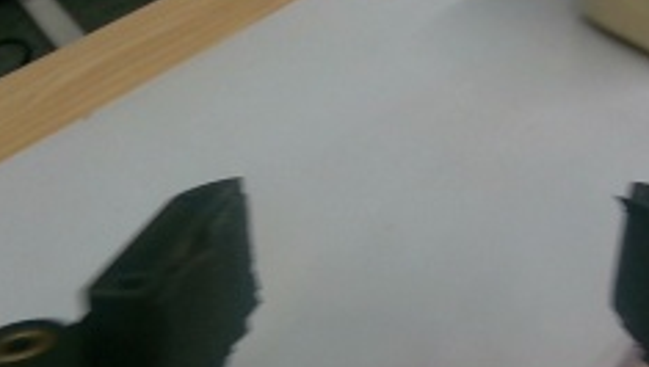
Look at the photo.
(1) What's the camera's distance to pixel (335, 340)?
a) 215 millimetres
b) 142 millimetres
Solution: a
(2) In this image, is pixel (158, 202) over 100 millimetres away from the camera?
a) No
b) Yes
Solution: b
(3) Between pixel (200, 78) and pixel (335, 340), what's the distance?
a) 169 millimetres
b) 23 millimetres
c) 87 millimetres
d) 44 millimetres
Solution: a
(4) Give the 3D distance separating pixel (534, 86) and pixel (302, 108).
a) 113 millimetres
b) 55 millimetres
Solution: a
(5) distance camera pixel (200, 78)
a) 642 millimetres
b) 162 millimetres
c) 322 millimetres
d) 81 millimetres
Solution: c
(6) Give me the depth of pixel (534, 86).
a) 174 millimetres
b) 285 millimetres
Solution: b
(7) Give the depth of pixel (302, 108) relative to the camera.
a) 297 millimetres
b) 475 millimetres
Solution: a
